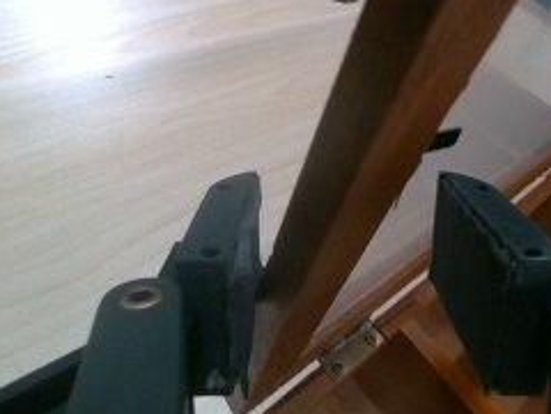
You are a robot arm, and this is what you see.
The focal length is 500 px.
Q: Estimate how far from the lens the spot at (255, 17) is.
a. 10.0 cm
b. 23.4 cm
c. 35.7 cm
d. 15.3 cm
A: c. 35.7 cm
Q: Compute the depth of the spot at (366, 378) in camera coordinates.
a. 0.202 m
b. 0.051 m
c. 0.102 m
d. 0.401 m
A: a. 0.202 m
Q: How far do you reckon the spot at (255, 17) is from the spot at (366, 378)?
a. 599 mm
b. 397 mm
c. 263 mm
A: c. 263 mm
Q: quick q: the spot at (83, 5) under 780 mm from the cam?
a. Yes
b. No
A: a. Yes
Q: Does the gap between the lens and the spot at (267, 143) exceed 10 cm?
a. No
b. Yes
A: b. Yes
